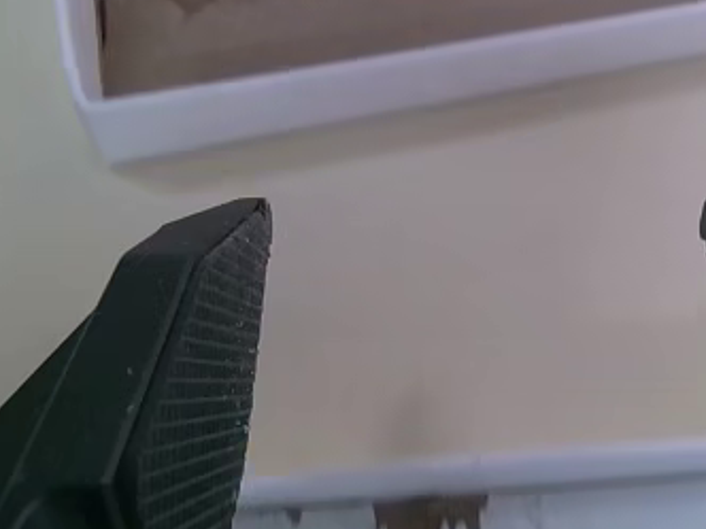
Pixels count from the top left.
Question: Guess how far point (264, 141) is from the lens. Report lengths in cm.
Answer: 17.7 cm.

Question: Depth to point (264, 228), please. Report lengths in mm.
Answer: 104 mm.

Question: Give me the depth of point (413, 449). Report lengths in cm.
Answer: 15.5 cm.

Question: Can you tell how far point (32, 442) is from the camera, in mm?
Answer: 64 mm.

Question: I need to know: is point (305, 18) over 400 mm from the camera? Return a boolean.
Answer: False

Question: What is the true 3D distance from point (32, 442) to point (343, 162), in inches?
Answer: 4.6 in.

